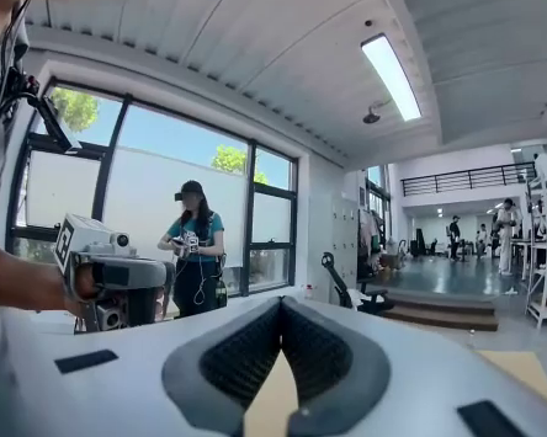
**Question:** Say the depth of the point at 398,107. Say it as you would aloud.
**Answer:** five feet

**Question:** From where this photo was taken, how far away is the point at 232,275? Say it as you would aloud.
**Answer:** eight feet

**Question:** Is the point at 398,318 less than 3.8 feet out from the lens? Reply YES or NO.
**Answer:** NO

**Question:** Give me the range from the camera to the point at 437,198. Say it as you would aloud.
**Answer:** fifteen feet

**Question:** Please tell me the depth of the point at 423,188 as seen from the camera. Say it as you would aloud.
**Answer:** sixteen feet

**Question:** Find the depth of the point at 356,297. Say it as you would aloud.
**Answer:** seven feet

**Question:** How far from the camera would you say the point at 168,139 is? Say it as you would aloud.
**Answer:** six feet

